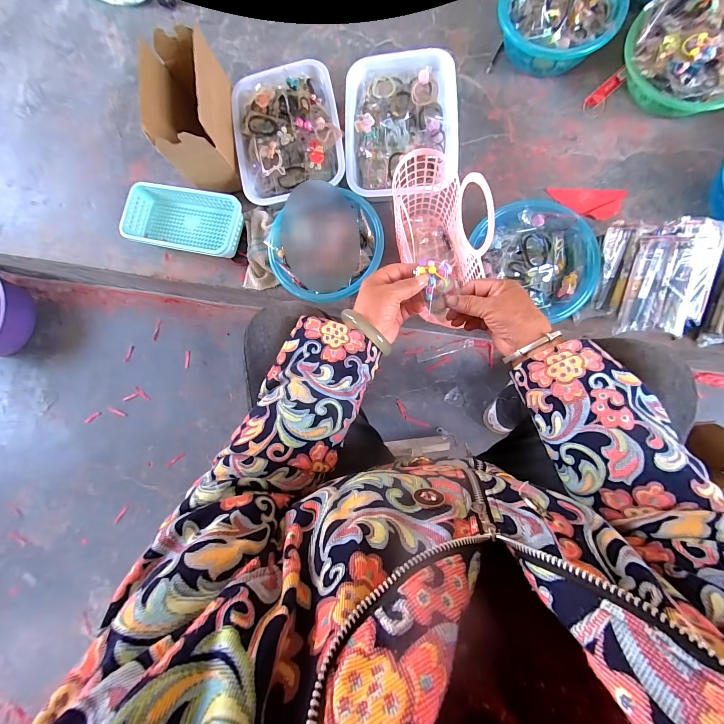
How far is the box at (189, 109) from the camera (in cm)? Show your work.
Endpoints: (182, 24), (196, 188)
True size ≈ 31.9 cm
Apparent size = sqrt((196 - 182)^2 + (188 - 24)^2) = 165 px
Focal length ≈ 320 px
Distance from the camera = focal length * true size / apparent size = 320 * 31.9 / 165 = 61.9 cm
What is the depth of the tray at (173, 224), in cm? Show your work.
Endpoints: (123, 208), (242, 229)
True size ≈ 26.5 cm
Apparent size = sqrt((242 - 123)^2 + (229 - 208)^2) = 121 px
Distance from the camera = focal length * true size / apparent size = 320 * 26.5 / 121 = 70.1 cm
